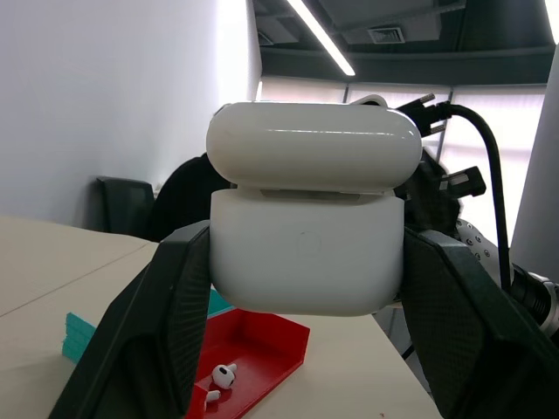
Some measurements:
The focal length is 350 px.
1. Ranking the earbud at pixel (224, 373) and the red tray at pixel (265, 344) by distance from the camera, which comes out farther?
the red tray
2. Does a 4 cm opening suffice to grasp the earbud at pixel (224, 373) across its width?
yes
